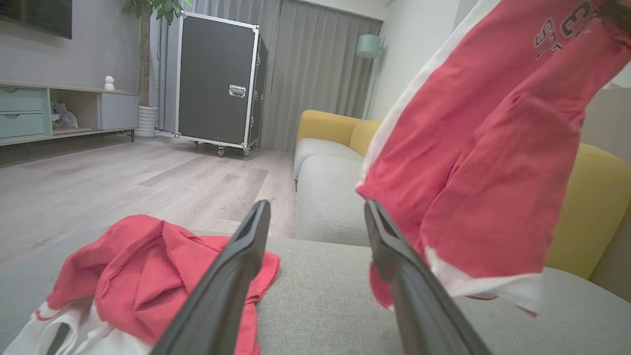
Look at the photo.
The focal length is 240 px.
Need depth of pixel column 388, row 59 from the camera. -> roughly 284.1 cm
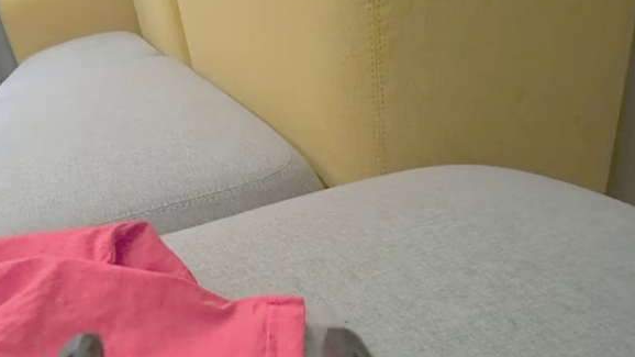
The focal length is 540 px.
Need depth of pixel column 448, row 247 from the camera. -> roughly 35.8 cm
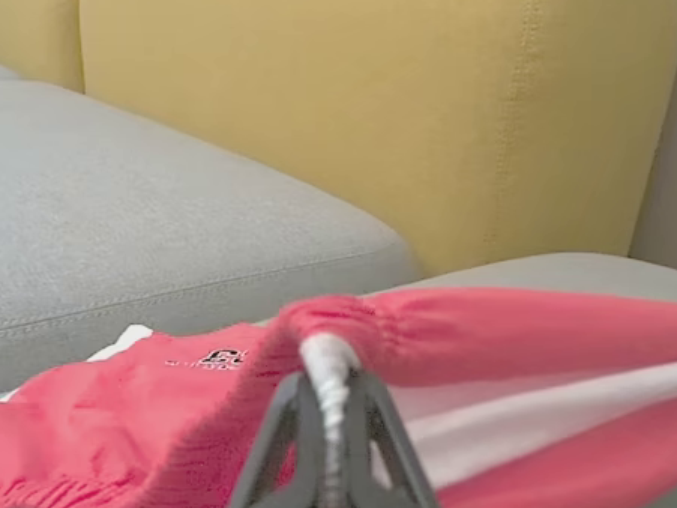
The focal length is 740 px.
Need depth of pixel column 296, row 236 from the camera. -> roughly 70.7 cm
